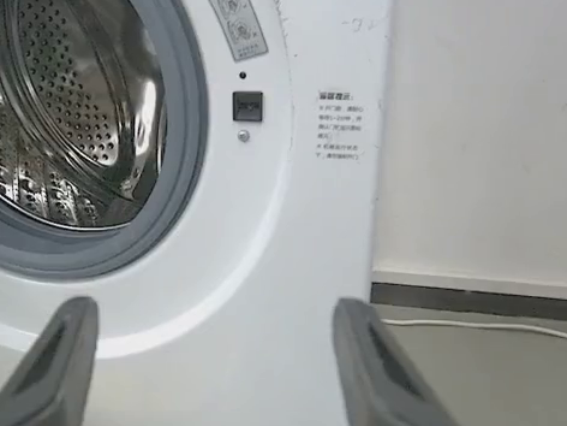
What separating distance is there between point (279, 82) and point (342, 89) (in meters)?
0.049

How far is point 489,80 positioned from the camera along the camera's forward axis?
910mm

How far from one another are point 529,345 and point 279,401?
599 millimetres

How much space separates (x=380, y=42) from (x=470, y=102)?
1.868 feet

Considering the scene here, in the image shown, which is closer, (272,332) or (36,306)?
(272,332)

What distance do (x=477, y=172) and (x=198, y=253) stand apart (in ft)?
1.953

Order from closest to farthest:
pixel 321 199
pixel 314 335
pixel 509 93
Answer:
pixel 321 199 → pixel 314 335 → pixel 509 93

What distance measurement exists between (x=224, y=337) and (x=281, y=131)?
0.185 meters

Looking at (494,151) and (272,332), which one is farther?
(494,151)

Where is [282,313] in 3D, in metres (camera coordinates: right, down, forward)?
(-0.001, 0.083, 0.488)

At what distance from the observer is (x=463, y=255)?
3.342ft

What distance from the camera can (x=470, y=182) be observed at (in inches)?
38.18

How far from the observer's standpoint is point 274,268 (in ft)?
1.554

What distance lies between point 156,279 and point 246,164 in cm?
14.0

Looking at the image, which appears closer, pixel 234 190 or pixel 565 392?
pixel 234 190

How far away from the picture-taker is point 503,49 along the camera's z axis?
89.2 centimetres

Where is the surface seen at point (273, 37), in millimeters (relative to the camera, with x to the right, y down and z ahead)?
(-8, -119, 425)

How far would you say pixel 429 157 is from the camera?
96.5 centimetres

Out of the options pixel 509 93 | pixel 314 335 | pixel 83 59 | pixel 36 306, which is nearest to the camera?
pixel 314 335

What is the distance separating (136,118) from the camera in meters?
0.855

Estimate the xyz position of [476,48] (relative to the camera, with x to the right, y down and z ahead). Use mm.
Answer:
(265, -226, 898)

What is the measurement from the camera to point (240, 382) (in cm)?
52.5

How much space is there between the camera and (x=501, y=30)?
883 mm
